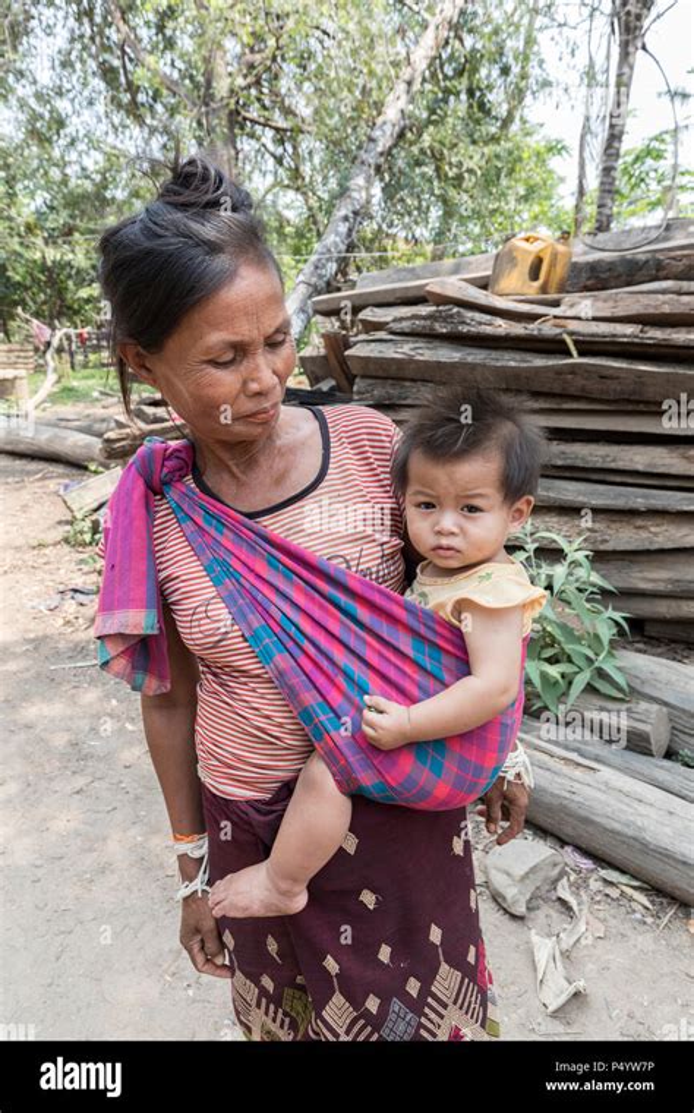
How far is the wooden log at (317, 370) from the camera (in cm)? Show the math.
Edges: (306, 352), (316, 386)
Real span ~ 31.2 cm
Span in pixels = sqrt((316 - 306)**2 + (386 - 352)**2) = 35 px
Focal length ~ 680 px
Depth = focal length * real span / span in pixels = 680 * 31.2 / 35 = 606.2 cm
